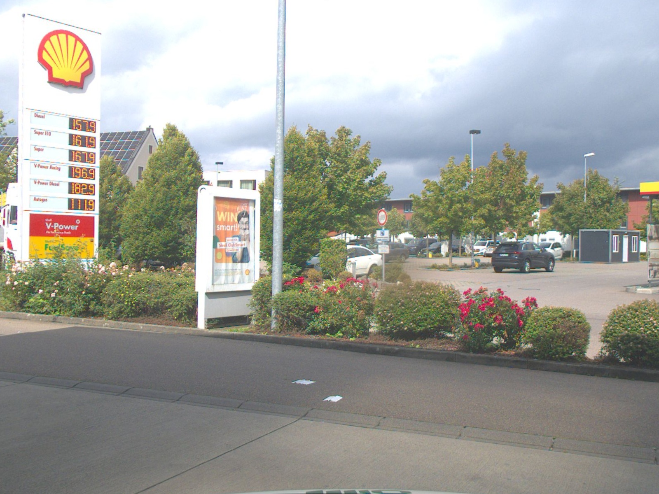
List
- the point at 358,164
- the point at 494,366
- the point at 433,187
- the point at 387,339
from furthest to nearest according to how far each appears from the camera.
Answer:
the point at 433,187 > the point at 358,164 > the point at 387,339 > the point at 494,366

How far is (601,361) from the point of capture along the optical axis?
8765 millimetres

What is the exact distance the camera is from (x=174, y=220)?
31941 millimetres

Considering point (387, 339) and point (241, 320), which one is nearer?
point (387, 339)

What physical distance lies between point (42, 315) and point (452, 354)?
9.25 meters

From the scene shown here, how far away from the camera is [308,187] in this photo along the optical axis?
26.5 metres

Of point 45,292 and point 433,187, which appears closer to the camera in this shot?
point 45,292

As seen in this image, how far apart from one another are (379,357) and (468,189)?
32597 millimetres

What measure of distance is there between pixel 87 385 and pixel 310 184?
1977 centimetres

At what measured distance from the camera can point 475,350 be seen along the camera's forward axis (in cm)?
938

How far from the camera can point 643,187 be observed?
2330cm

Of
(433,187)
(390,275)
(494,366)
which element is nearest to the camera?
(494,366)

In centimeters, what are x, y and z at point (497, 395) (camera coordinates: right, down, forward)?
(181, 152, 717)

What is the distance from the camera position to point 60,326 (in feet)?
43.0

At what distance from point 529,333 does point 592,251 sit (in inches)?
1750

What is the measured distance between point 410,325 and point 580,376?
2.76 meters

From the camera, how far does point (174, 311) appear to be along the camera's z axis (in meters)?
13.7

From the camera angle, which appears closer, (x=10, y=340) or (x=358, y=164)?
(x=10, y=340)

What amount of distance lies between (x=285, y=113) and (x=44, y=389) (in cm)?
649

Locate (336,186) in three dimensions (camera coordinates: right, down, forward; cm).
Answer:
(31, -265, 3060)

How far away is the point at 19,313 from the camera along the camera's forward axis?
14.7 metres

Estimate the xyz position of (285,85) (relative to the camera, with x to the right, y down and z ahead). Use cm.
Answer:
(-80, -281, 1209)

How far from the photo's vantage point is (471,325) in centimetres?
942
